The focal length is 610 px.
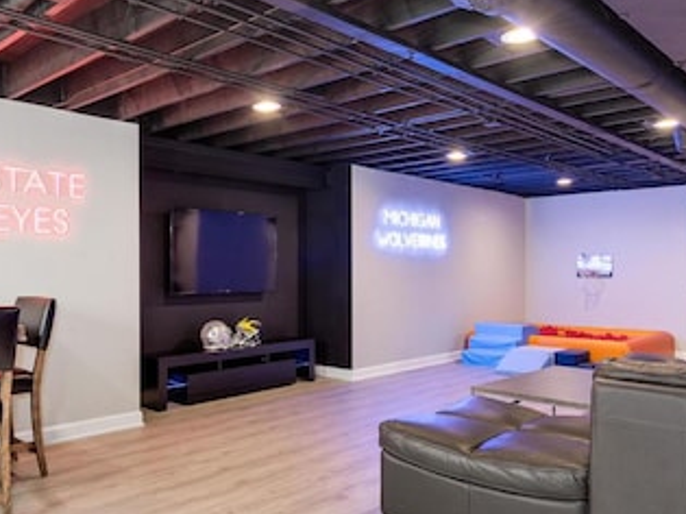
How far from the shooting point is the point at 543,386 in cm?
449

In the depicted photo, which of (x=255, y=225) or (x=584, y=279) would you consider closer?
(x=255, y=225)

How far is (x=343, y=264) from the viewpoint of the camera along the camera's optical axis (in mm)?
7841

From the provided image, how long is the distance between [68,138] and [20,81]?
650mm

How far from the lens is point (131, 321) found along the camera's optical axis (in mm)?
5092

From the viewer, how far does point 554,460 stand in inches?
111

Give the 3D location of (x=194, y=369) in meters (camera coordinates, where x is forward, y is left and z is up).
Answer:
(6.35, 1.64, -1.22)

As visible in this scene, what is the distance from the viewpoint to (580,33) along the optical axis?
3.05 metres

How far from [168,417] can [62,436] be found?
3.73 ft

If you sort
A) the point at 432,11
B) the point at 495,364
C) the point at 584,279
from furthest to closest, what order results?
1. the point at 584,279
2. the point at 495,364
3. the point at 432,11

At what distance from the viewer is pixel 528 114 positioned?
5485 millimetres

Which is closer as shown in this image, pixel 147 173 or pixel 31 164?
pixel 31 164

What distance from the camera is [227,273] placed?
21.9 feet

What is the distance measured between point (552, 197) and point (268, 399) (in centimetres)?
699

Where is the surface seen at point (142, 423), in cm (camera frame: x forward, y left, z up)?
(509, 179, -148)

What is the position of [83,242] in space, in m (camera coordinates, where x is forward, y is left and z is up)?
(4.76, 2.17, 0.11)

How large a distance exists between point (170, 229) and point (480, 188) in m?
5.75

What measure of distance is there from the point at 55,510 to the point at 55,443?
142 cm

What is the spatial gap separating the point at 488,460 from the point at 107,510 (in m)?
2.06

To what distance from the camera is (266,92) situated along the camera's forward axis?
4402mm

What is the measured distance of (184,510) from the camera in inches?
129

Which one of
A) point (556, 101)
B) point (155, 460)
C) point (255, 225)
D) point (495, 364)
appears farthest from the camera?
point (495, 364)
